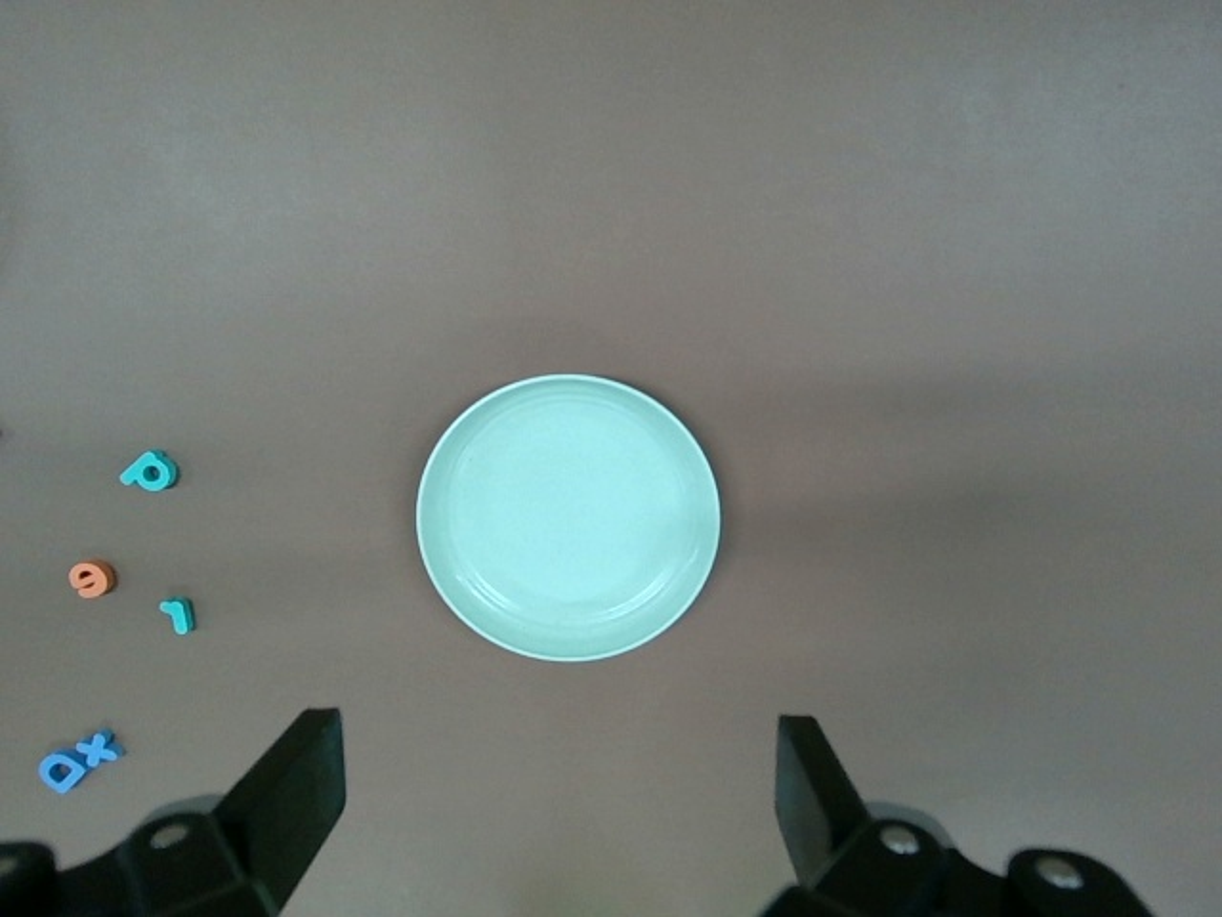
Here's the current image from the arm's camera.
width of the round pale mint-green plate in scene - 198 mm
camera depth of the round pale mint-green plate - 502 mm
